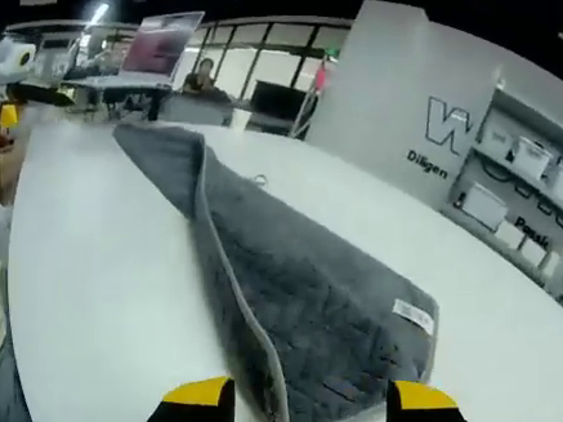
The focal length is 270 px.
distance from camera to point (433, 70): 87 inches
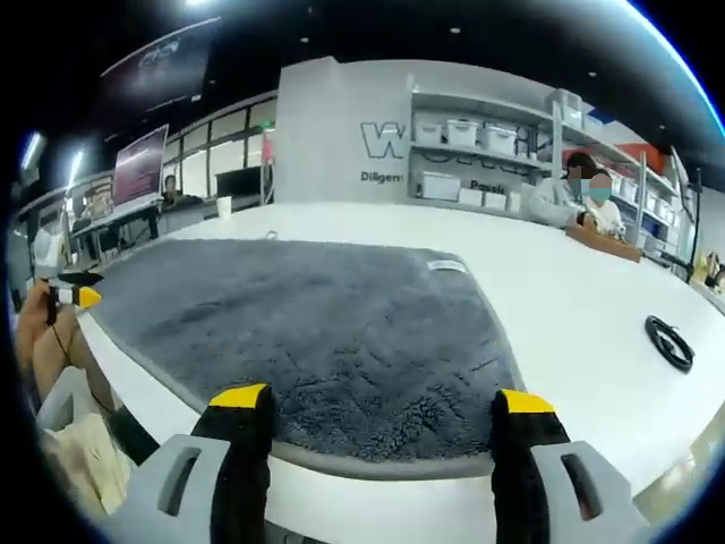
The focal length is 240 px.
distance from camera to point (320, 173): 104 inches
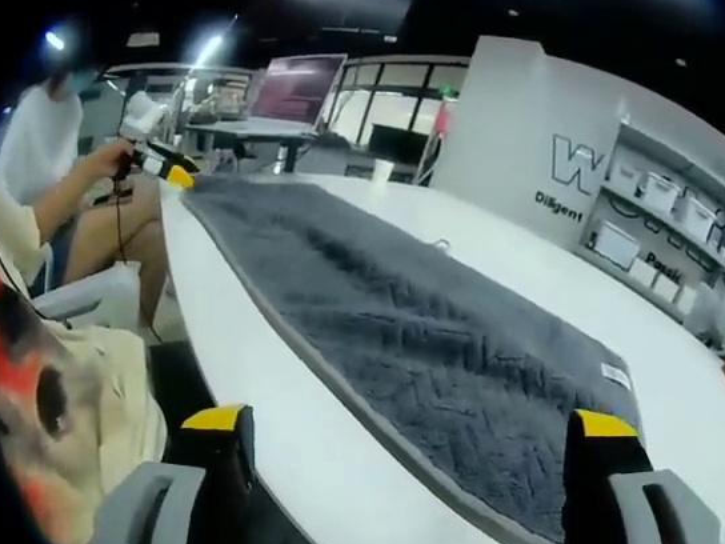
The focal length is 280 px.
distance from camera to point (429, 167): 109 inches
